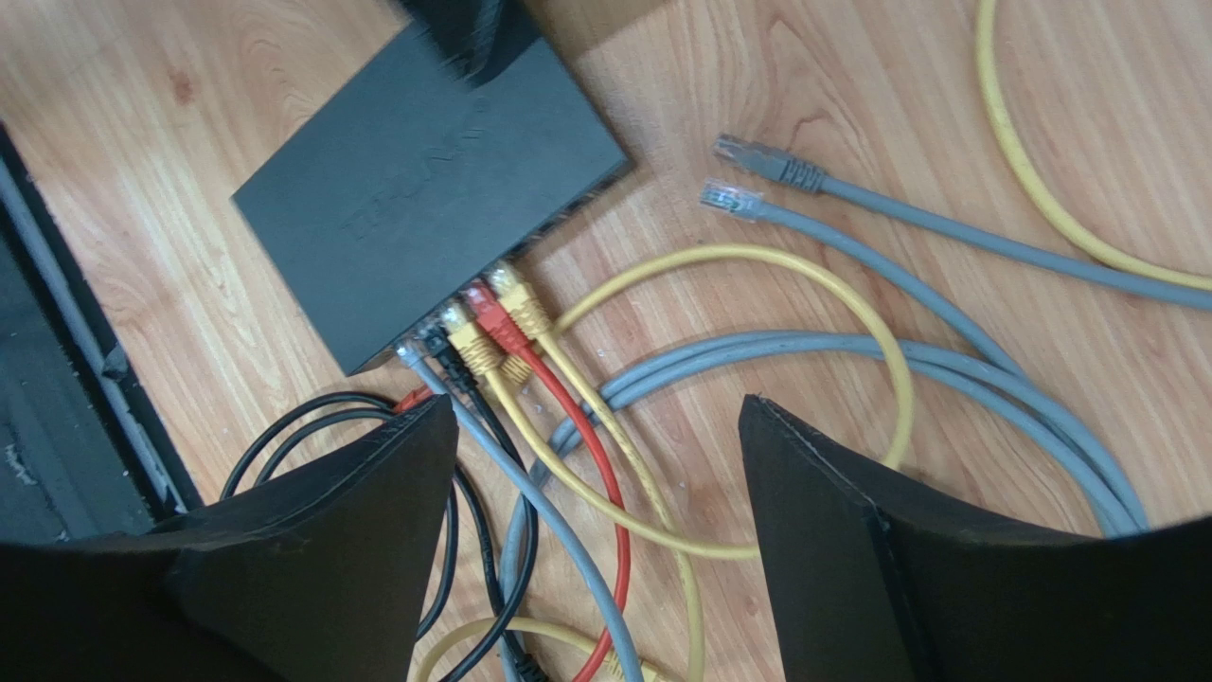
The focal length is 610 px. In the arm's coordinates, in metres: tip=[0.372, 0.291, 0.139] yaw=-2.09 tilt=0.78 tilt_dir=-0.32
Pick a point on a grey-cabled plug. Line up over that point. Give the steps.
Grey-cabled plug: pixel (768, 162)
Going straight down, the gripper lands at: (654, 344)
Offset right in the image ≈ 0.047 m
Offset up in the image ≈ 0.073 m
Image right, in the arm's axes = (cos(yaw), sin(yaw)) = (cos(-2.09), sin(-2.09)) = (-0.496, -0.868)
Image up, in the arm's axes = (-sin(yaw), cos(yaw)) = (0.868, -0.496)
Move = offset right × image right + offset up × image up = 0.047 × (-0.496, -0.868) + 0.073 × (0.868, -0.496) = (0.040, -0.077) m
Goal = tip + move = (0.372, 0.291) + (0.040, -0.077) = (0.412, 0.214) m
Length of the move = √(0.040² + (-0.077)²) = 0.087 m
Lined up already (within 0.02 m)? 0.087 ≥ 0.02, so no
